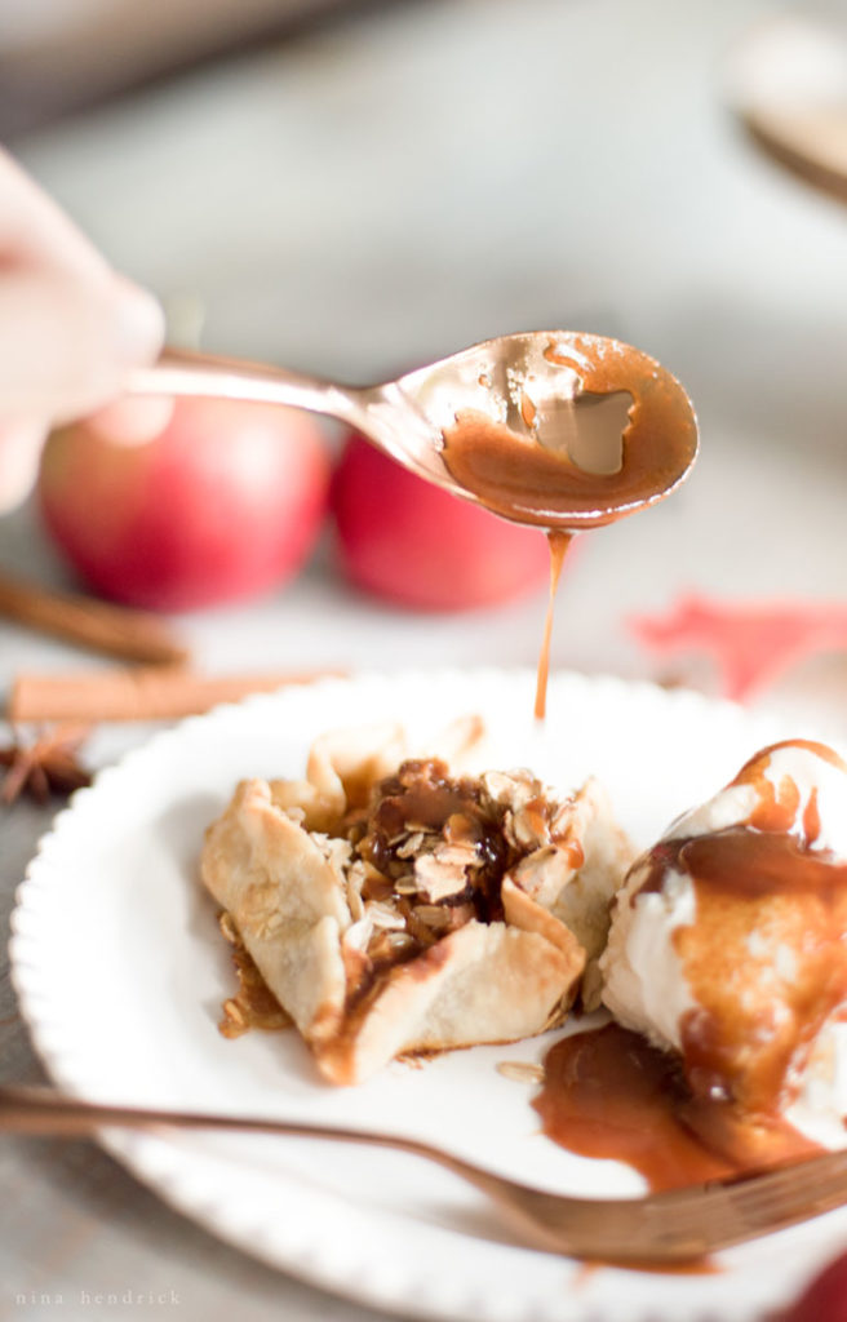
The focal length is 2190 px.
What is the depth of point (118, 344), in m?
0.401
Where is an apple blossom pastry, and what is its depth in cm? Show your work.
Pixel: (416, 896)
Edges: (203, 877), (607, 913)
Apparent span = sqrt((607 - 203)**2 + (913 - 877)**2) = 406 px
True span ~ 7.6 cm
Depth = focal length * true span / apparent span = 2190 * 7.6 / 406 = 41.0 cm
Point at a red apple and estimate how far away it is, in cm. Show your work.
Pixel: (186, 502)
Edges: (44, 518), (327, 487)
Apparent span = sqrt((327 - 44)**2 + (518 - 487)**2) = 285 px
True span ~ 7.1 cm
Depth = focal length * true span / apparent span = 2190 * 7.1 / 285 = 54.6 cm
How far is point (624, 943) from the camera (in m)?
0.397
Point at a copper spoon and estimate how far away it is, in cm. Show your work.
Pixel: (486, 390)
Edges: (132, 375), (695, 430)
Apparent span = sqrt((695 - 132)**2 + (430 - 375)**2) = 566 px
True span ~ 11.3 cm
Depth = focal length * true span / apparent span = 2190 * 11.3 / 566 = 43.7 cm
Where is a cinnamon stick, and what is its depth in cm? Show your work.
Pixel: (136, 693)
Edges: (9, 701), (340, 671)
Apparent span = sqrt((340 - 9)**2 + (701 - 671)**2) = 332 px
True span ~ 7.7 cm
Depth = focal length * true span / apparent span = 2190 * 7.7 / 332 = 50.8 cm
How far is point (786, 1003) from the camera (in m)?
0.378
